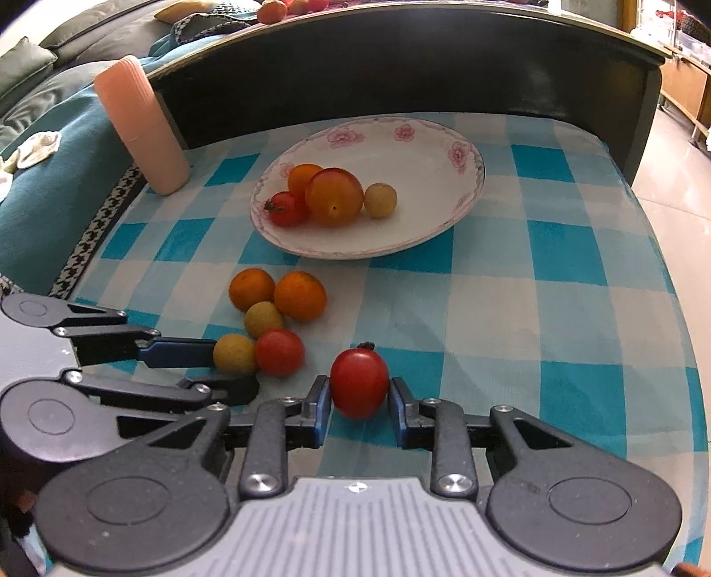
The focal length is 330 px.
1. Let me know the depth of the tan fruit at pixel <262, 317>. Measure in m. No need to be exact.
About 0.20m
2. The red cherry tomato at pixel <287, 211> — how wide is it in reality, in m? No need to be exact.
About 0.03m
